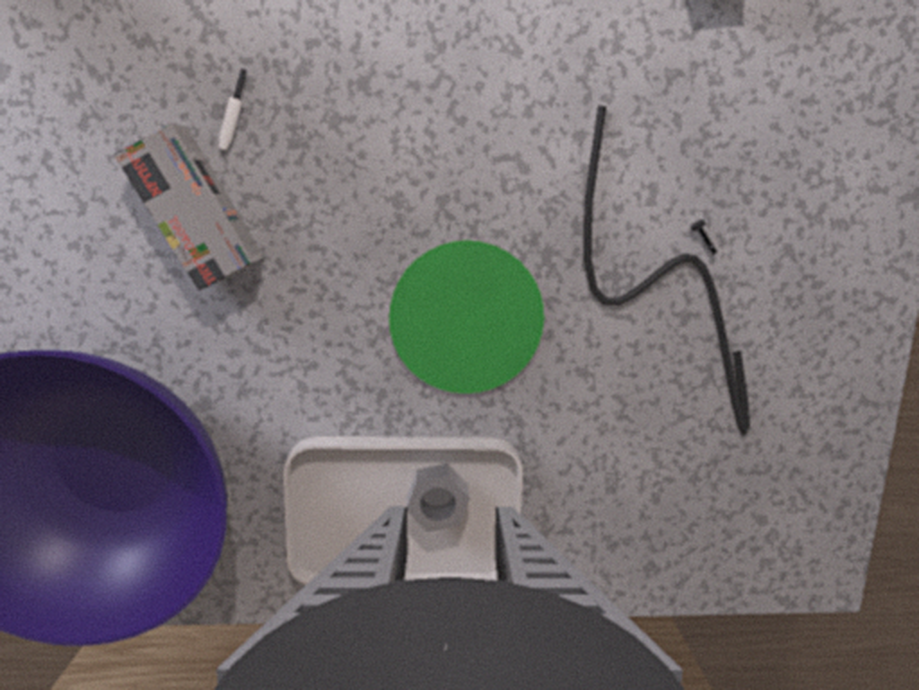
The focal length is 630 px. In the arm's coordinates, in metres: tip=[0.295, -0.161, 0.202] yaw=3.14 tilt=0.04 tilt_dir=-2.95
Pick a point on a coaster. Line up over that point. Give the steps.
Coaster: at (465, 317)
Going straight down, the gripper lands at: (436, 324)
Gap right in the picture ≈ 0.020 m
Gap up in the picture ≈ 0.005 m
Picture right, in the arm's axes = (cos(yaw), sin(yaw)) = (cos(3.14), sin(3.14)) = (-1.000, 0.002)
Picture up, in the arm's axes = (-sin(yaw), cos(yaw)) = (-0.002, -1.000)
Move = gap right × picture right + gap up × picture up = 0.020 × (-1.000, 0.002) + 0.005 × (-0.002, -1.000) = (-0.020, -0.005) m
Goal = tip + move = (0.295, -0.161) + (-0.020, -0.005) = (0.275, -0.166) m
Length of the move = √((-0.020)² + (-0.005)²) = 0.021 m
Lined up before the move (within 0.02 m)? 0.021 ≥ 0.02, so no
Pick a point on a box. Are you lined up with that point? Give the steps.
Box: at (189, 205)
Going straight down, the gripper lands at: (436, 324)
Gap right in the picture ≈ -0.144 m
Gap up in the picture ≈ 0.077 m
Picture right, in the arm's axes = (cos(yaw), sin(yaw)) = (cos(3.14), sin(3.14)) = (-1.000, 0.002)
Picture up, in the arm's axes = (-sin(yaw), cos(yaw)) = (-0.002, -1.000)
Move = gap right × picture right + gap up × picture up = -0.144 × (-1.000, 0.002) + 0.077 × (-0.002, -1.000) = (0.144, -0.077) m
Goal = tip + move = (0.295, -0.161) + (0.144, -0.077) = (0.439, -0.238) m
Length of the move = √(0.144² + (-0.077)²) = 0.163 m
Lined up (within 0.02 m)? 0.163 ≥ 0.02, so no
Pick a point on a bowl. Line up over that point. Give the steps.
Bowl: at (101, 500)
Going straight down, the gripper lands at: (436, 324)
Gap right in the picture ≈ -0.232 m
Gap up in the picture ≈ -0.124 m
Picture right, in the arm's axes = (cos(yaw), sin(yaw)) = (cos(3.14), sin(3.14)) = (-1.000, 0.002)
Picture up, in the arm's axes = (-sin(yaw), cos(yaw)) = (-0.002, -1.000)
Move = gap right × picture right + gap up × picture up = -0.232 × (-1.000, 0.002) + (-0.124) × (-0.002, -1.000) = (0.232, 0.124) m
Goal = tip + move = (0.295, -0.161) + (0.232, 0.124) = (0.527, -0.037) m
Length of the move = √(0.232² + 0.124²) = 0.263 m
Lined up before the move (within 0.02 m)? 0.263 ≥ 0.02, so no
